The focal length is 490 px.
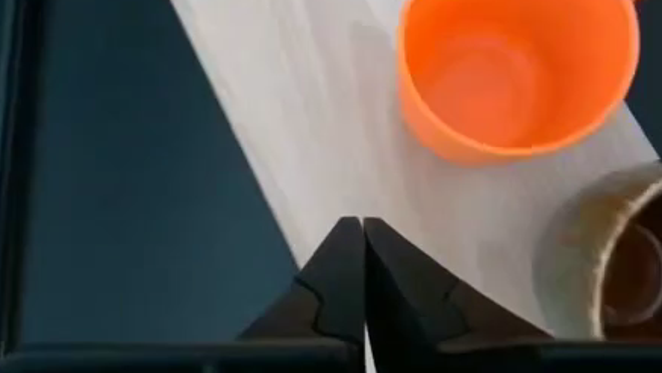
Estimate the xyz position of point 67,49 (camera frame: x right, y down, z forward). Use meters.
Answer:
(-0.194, -0.101, 0.347)

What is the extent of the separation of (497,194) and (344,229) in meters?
0.187

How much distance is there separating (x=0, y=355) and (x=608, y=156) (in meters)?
0.414

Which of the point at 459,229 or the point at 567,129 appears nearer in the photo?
the point at 567,129

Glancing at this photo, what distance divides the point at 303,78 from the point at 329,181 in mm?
61

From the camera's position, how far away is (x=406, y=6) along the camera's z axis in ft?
0.589

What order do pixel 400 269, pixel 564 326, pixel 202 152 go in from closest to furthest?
pixel 400 269, pixel 564 326, pixel 202 152

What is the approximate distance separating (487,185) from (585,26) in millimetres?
94

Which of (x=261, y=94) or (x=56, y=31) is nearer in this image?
(x=261, y=94)

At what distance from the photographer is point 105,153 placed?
34.1 cm

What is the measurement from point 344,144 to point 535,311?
0.436ft

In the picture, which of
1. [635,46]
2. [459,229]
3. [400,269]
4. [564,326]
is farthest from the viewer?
[459,229]

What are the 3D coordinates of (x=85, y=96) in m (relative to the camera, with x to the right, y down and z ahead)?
(-0.177, -0.065, 0.344)

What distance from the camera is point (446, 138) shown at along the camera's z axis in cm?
19.3

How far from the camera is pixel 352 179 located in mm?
275

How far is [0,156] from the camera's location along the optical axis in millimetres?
343

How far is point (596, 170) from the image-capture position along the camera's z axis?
0.848 feet

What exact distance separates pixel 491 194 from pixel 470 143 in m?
0.097

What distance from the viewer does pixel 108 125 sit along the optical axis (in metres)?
0.341

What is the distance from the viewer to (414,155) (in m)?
0.271

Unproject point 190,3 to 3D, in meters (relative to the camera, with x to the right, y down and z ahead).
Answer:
(-0.085, -0.111, 0.288)

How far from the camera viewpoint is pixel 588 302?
15.7 centimetres

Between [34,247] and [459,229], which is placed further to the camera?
[34,247]
